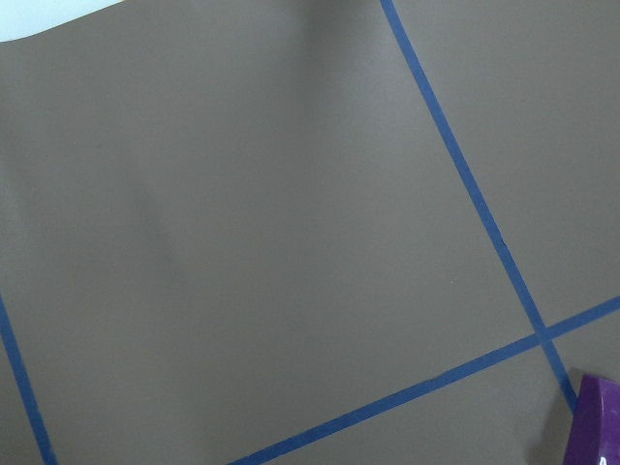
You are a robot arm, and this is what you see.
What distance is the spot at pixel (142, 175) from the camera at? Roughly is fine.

Roughly 38 centimetres from the viewpoint.

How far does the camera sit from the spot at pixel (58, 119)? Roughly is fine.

Around 38 centimetres.

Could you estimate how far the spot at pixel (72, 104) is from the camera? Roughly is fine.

Depth: 39 centimetres.

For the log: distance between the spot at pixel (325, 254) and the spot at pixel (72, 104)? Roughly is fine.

About 25 centimetres apart.

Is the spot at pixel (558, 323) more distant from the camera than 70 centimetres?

no

